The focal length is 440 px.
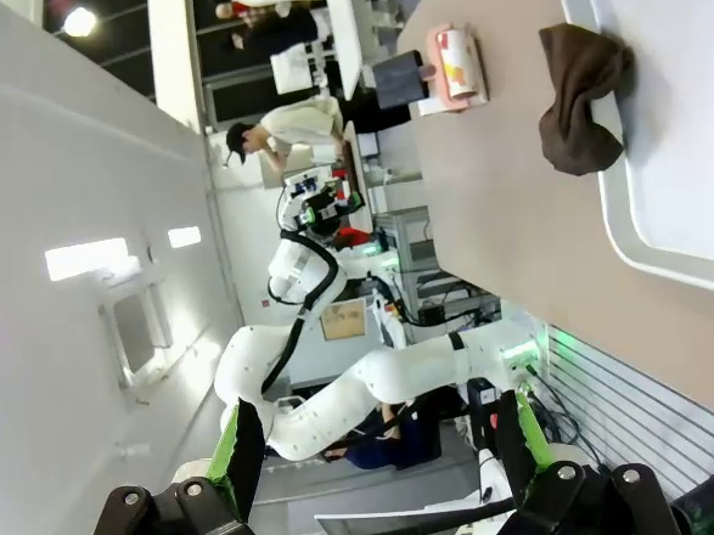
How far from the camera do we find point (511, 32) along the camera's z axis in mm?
503

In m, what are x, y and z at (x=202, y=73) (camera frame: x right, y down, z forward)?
(-2.210, -2.777, 5.696)

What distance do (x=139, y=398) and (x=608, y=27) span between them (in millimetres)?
3178

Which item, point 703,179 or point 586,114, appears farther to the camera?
point 586,114

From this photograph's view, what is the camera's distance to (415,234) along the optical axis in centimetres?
249.8

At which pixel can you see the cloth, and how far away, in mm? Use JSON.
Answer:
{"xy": [580, 90], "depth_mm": 326}

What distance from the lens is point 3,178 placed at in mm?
1710

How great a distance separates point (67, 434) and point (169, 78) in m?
5.104

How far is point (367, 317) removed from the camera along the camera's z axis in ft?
11.433

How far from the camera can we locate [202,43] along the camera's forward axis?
18.312 feet

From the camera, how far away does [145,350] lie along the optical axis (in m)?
3.028

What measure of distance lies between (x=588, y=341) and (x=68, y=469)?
7.708ft

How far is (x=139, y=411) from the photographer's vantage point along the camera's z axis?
2.696m

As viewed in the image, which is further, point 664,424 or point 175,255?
point 175,255

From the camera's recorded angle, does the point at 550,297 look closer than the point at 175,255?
Yes

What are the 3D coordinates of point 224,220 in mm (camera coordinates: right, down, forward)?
(-1764, -625, 5730)

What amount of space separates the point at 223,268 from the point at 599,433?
5.418 meters

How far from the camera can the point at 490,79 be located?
603 millimetres
